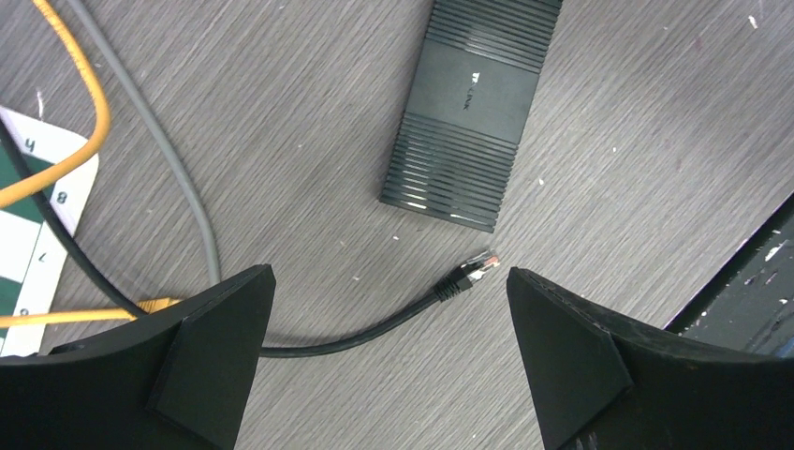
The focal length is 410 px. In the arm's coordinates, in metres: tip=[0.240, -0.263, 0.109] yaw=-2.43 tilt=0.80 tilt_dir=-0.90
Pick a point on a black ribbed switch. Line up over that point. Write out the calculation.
Black ribbed switch: at (489, 37)
Spot straight below the gripper: (384, 243)
Gap right in the picture: about 0.054 m
Gap up in the picture: about 0.112 m
Picture right, in the arm's axes = (cos(yaw), sin(yaw)) = (cos(-2.43), sin(-2.43)) = (-0.757, -0.653)
Picture up, in the arm's axes = (-sin(yaw), cos(yaw)) = (0.653, -0.757)
Move = gap right * picture right + gap up * picture up = 0.054 * (-0.757, -0.653) + 0.112 * (0.653, -0.757) = (0.032, -0.120) m
Goal = tip + move = (0.240, -0.263) + (0.032, -0.120) = (0.272, -0.383) m
Distance to move = sqrt(0.032^2 + (-0.120)^2) = 0.124 m
Already lined up (within 0.02 m)? 0.124 >= 0.02, so no
